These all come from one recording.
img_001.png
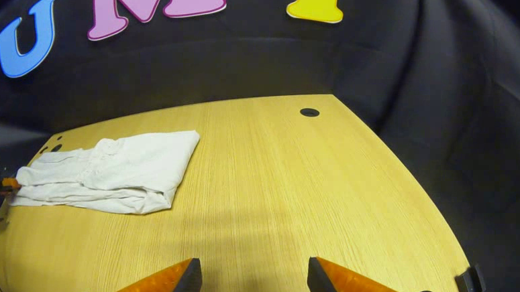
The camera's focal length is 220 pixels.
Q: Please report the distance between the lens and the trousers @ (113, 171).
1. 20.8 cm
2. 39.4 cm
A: 2
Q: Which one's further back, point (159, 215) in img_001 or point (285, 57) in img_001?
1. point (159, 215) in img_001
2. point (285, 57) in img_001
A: 2
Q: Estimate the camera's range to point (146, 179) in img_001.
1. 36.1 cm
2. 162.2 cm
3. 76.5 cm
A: 1
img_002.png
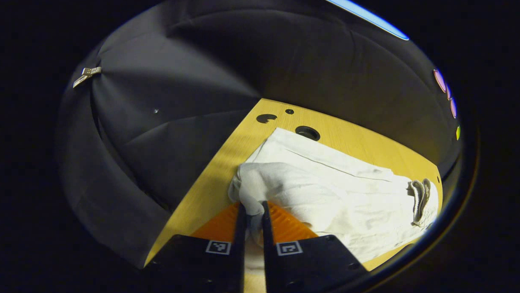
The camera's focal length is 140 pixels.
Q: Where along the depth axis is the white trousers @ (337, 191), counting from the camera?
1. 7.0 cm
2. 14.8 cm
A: 2
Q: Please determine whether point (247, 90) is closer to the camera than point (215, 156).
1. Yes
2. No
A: 2
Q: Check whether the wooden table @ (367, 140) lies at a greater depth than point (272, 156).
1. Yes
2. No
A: 1
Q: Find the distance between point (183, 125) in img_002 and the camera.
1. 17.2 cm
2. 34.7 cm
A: 2
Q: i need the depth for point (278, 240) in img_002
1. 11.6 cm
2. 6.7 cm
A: 2
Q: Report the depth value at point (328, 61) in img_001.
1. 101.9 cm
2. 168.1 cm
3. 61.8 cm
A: 3
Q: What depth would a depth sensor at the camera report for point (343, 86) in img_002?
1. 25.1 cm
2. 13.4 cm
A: 1
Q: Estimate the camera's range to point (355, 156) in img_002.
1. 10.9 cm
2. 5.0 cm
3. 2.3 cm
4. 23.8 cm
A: 4
